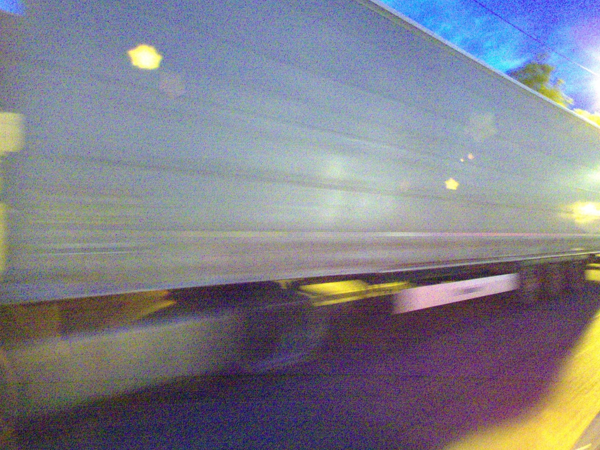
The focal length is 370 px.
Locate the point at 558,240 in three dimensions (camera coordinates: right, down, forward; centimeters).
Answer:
(527, 30, 737)

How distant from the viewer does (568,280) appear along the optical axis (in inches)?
317

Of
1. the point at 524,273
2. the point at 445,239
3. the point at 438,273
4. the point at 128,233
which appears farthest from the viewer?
the point at 524,273

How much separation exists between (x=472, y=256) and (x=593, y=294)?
14.6ft

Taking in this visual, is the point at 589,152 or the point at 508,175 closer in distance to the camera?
the point at 508,175

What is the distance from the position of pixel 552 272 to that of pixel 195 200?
744 centimetres

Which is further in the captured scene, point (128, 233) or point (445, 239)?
point (445, 239)

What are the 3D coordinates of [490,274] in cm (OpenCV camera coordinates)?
(363, 90, 694)

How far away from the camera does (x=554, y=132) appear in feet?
24.4

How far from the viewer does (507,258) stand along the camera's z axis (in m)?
6.11

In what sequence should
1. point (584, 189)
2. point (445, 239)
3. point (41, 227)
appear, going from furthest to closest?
point (584, 189)
point (445, 239)
point (41, 227)

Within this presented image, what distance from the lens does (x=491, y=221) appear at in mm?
5808

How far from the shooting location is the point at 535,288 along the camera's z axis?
700 cm

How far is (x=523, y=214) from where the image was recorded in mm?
6443

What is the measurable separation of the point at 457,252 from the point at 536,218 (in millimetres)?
2755

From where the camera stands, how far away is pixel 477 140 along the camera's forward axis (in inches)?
219

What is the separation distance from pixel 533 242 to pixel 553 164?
5.82 feet

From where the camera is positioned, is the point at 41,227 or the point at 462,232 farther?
the point at 462,232

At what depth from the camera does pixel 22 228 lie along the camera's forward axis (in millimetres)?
2362

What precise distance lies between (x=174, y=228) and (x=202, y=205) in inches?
13.3

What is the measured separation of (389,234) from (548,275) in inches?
192

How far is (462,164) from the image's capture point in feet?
17.3

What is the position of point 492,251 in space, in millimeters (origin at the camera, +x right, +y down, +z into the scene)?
(3091, 412, 5837)
